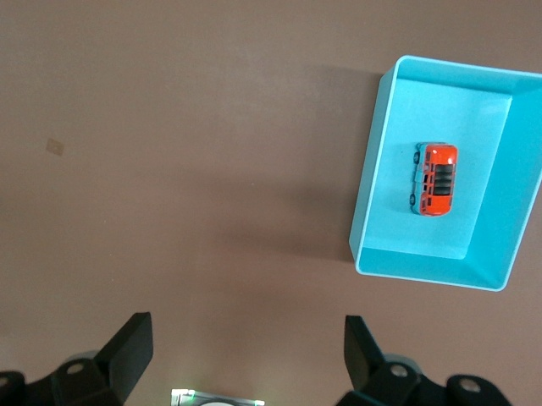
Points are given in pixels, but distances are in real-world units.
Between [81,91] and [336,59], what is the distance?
432 millimetres

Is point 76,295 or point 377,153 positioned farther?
point 76,295

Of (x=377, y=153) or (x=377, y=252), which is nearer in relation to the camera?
(x=377, y=153)

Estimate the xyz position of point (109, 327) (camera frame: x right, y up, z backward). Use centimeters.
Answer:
(-33.0, -24.9, -65.5)

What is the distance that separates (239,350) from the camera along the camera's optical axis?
25.98 inches

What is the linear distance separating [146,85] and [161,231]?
258 millimetres

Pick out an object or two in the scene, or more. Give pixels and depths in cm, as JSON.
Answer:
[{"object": "bus", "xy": [433, 178], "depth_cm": 51.6}, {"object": "walls", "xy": [369, 182], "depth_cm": 49.5}]

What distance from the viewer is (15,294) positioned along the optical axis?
0.64 meters

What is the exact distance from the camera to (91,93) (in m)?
0.55

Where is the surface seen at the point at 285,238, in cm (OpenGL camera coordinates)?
(2.3, -6.4, -60.4)

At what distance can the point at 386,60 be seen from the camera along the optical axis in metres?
0.53

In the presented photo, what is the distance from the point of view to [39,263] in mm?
627

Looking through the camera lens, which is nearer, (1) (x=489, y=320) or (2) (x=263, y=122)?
(2) (x=263, y=122)

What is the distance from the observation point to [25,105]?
56.0 cm

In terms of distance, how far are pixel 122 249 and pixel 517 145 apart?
27.63 inches

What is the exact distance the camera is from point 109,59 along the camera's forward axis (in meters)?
0.54

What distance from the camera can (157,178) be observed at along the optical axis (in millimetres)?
584

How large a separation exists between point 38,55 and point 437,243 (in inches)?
30.10
